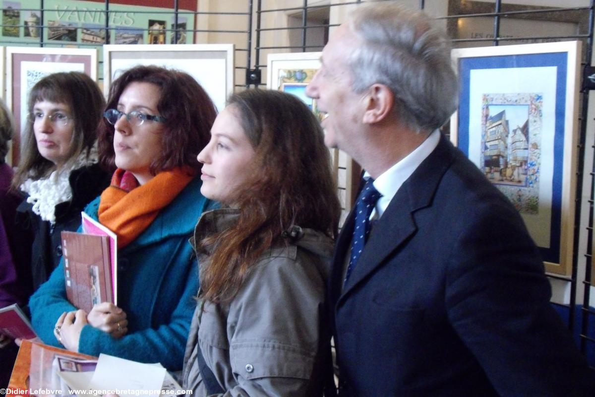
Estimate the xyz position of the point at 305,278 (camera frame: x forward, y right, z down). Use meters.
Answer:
(1.34, 0.02, 0.18)

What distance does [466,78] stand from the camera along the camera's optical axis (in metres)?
1.71

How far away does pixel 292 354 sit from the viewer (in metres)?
1.26

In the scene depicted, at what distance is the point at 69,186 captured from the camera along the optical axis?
2.22 meters

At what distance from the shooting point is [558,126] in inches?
60.1

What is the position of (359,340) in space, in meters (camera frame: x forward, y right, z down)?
(1.20, 0.13, 0.29)

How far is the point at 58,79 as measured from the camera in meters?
2.41

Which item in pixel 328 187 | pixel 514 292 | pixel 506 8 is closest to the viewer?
pixel 514 292

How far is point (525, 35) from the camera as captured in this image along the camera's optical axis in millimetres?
2100

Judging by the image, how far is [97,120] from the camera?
2.43 metres

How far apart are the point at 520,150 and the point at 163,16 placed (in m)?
5.00

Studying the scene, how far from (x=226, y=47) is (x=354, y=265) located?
1.58 meters

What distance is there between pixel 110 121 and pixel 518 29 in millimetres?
1455

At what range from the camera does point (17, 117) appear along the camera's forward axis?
3.03 metres

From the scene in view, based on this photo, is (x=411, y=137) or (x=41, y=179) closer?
(x=411, y=137)

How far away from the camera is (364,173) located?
1771 mm

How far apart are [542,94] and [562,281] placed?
527mm

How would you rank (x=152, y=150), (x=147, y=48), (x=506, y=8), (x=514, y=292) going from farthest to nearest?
1. (x=147, y=48)
2. (x=506, y=8)
3. (x=152, y=150)
4. (x=514, y=292)

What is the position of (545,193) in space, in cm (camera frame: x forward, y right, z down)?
(157, 67, -1)

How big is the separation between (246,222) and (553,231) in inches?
32.6

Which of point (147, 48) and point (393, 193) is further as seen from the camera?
point (147, 48)

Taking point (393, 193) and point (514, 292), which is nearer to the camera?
point (514, 292)

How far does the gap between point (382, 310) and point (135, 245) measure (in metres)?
0.89
